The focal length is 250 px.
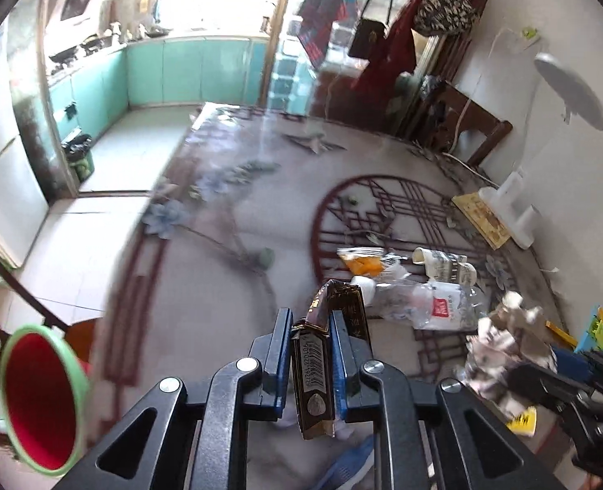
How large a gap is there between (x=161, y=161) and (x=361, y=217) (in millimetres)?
1615

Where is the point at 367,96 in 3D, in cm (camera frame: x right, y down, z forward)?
(26.9, -61.5, 89.8)

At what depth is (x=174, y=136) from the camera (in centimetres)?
170.0

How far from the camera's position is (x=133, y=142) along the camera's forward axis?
62.76 inches

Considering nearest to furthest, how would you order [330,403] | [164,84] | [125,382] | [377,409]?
[377,409] < [330,403] < [125,382] < [164,84]

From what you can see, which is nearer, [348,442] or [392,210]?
[348,442]

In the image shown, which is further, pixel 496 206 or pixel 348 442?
pixel 496 206

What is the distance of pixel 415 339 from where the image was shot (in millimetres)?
265

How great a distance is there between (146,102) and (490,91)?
2809 mm

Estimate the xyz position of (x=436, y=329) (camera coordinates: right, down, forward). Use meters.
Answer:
(0.148, 0.092, 0.240)

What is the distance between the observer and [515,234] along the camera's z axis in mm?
463

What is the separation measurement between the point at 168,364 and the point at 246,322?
0.297 feet

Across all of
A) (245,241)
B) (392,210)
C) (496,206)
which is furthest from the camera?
(496,206)

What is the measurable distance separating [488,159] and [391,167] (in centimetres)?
48.9

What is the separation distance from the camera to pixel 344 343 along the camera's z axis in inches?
3.51

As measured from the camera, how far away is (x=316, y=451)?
17.4 cm

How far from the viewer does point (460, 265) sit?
29.3 centimetres

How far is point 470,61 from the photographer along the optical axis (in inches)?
25.60

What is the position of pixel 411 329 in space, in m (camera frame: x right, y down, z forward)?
(0.131, 0.101, 0.273)

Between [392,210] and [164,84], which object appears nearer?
[392,210]

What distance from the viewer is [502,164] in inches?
23.76

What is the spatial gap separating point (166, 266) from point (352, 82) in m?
1.003

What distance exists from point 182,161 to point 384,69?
832 millimetres
